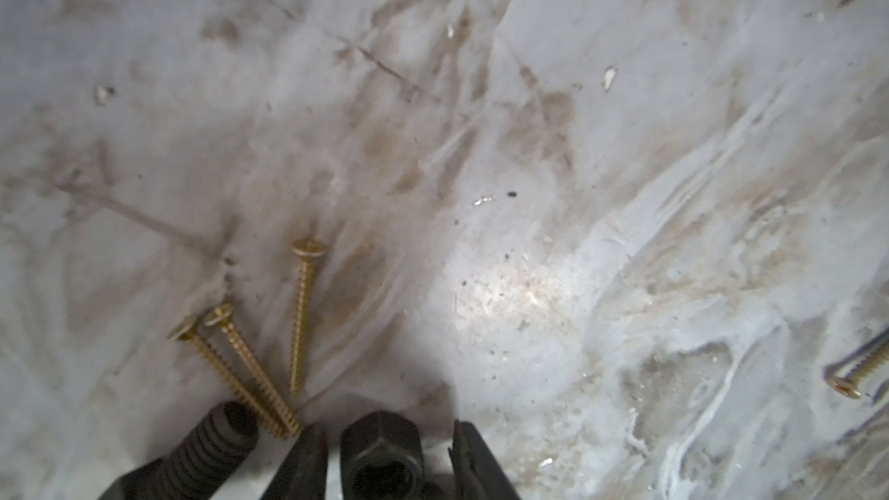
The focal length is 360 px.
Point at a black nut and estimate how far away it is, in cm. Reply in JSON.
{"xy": [379, 451], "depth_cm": 8.7}
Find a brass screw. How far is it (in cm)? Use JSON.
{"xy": [219, 317], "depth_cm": 8.4}
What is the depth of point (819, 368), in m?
0.110
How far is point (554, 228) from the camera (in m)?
0.088
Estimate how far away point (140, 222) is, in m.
0.077
